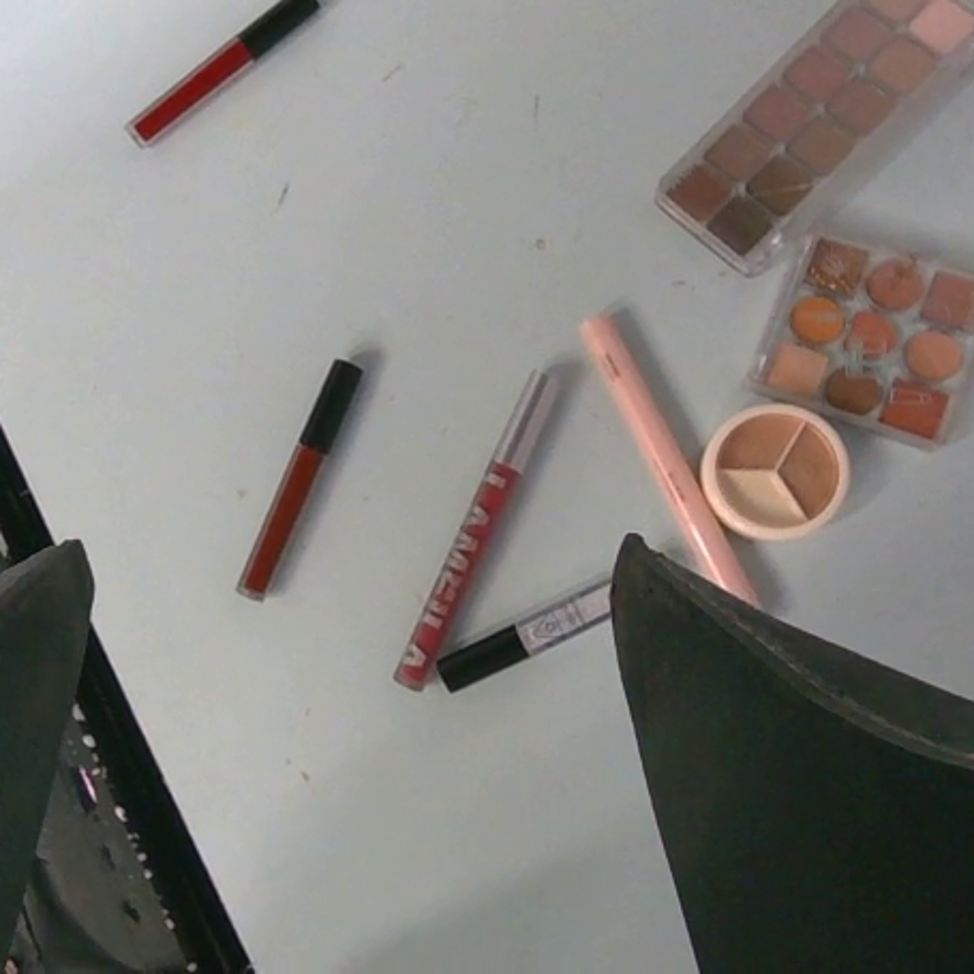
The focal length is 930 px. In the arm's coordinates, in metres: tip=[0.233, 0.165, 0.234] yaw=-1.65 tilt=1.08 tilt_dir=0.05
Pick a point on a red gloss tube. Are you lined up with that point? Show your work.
Red gloss tube: at (345, 375)
Where the gripper would land if lowered straight down: (489, 595)
Offset right in the picture ~ -0.054 m
Offset up in the picture ~ 0.089 m
Picture right, in the arm's axes = (cos(yaw), sin(yaw)) = (cos(-1.65), sin(-1.65)) = (-0.079, -0.997)
Picture up, in the arm's axes = (-sin(yaw), cos(yaw)) = (0.997, -0.079)
Move = offset right * picture right + offset up * picture up = -0.054 * (-0.079, -0.997) + 0.089 * (0.997, -0.079) = (0.093, 0.047) m
Goal = tip + move = (0.233, 0.165) + (0.093, 0.047) = (0.326, 0.212) m
Length of the move = sqrt(0.093**2 + 0.047**2) = 0.104 m
Lined up (within 0.02 m)? 0.104 >= 0.02, so no
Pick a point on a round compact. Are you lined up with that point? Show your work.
Round compact: at (773, 461)
Where the gripper would land if lowered straight down: (489, 595)
Offset right in the picture ~ 0.106 m
Offset up in the picture ~ 0.047 m
Picture right, in the arm's axes = (cos(yaw), sin(yaw)) = (cos(-1.65), sin(-1.65)) = (-0.079, -0.997)
Picture up, in the arm's axes = (-sin(yaw), cos(yaw)) = (0.997, -0.079)
Move = offset right * picture right + offset up * picture up = 0.106 * (-0.079, -0.997) + 0.047 * (0.997, -0.079) = (0.038, -0.109) m
Goal = tip + move = (0.233, 0.165) + (0.038, -0.109) = (0.271, 0.056) m
Length of the move = sqrt(0.038**2 + (-0.109)**2) = 0.115 m
Lined up (within 0.02 m)? 0.115 >= 0.02, so no
